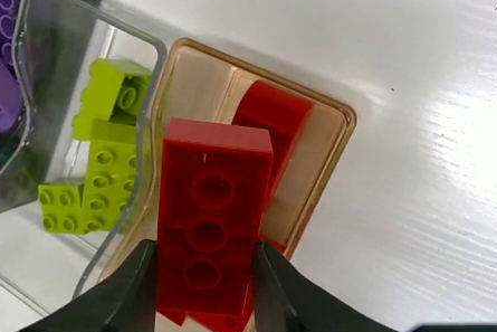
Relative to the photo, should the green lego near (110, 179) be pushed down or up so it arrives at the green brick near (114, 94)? up
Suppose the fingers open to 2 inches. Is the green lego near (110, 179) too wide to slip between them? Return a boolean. false
